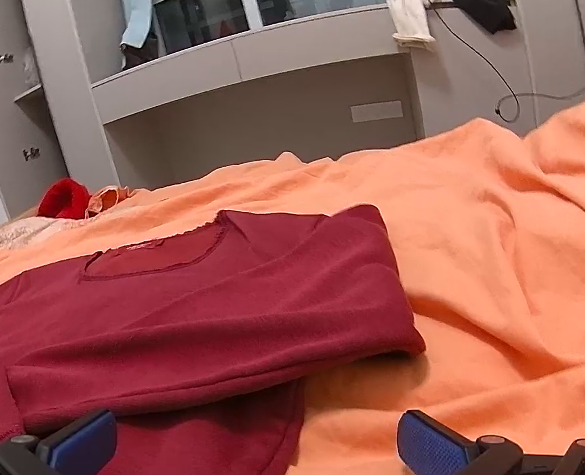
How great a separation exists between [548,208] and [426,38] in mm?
1376

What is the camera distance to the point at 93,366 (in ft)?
0.672

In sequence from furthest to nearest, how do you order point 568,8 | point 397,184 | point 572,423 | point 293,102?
point 293,102, point 568,8, point 397,184, point 572,423

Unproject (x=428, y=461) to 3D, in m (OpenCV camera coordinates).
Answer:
(0.037, 0.057, 0.101)

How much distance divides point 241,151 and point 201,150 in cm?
22.6

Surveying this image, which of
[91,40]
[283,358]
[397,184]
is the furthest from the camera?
[91,40]

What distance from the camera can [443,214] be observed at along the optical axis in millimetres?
339

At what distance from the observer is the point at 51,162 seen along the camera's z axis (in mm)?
2155

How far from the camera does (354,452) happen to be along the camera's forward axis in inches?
5.94

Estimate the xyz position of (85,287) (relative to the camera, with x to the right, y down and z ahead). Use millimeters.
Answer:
(-182, 40, 356)

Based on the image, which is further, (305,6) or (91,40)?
(305,6)

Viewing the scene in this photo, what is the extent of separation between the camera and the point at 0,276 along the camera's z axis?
0.495 meters

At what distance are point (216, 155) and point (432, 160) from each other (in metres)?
1.966

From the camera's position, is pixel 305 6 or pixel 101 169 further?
pixel 305 6

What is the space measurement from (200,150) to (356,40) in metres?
1.112

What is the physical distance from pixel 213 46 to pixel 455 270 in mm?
1682

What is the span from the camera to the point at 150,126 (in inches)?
88.08

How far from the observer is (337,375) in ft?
0.624

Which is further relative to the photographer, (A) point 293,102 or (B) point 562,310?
(A) point 293,102

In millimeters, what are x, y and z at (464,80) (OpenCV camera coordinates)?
(658, -618, 1520)

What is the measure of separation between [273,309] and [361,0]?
2.492 meters

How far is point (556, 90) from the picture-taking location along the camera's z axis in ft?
4.726

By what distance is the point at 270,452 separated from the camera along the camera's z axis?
0.147 metres
